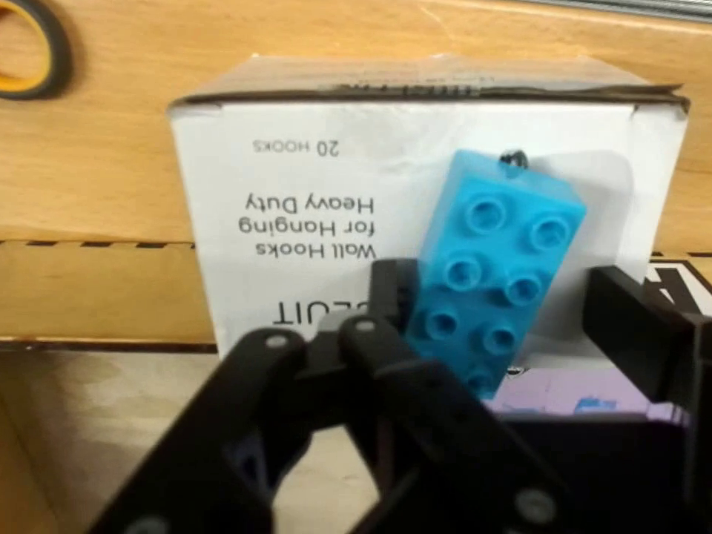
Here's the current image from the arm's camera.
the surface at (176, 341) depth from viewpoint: 9 in
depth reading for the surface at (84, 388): 13 in
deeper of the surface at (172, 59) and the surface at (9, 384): The surface at (9, 384)
